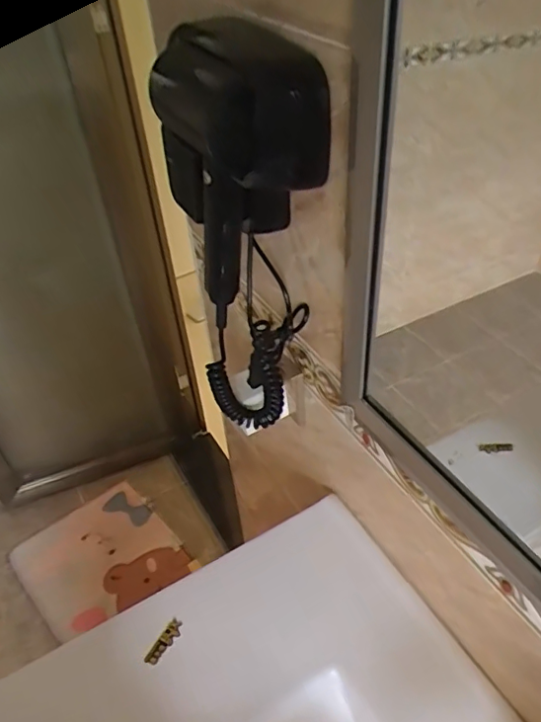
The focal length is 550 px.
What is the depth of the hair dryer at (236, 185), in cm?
56.7
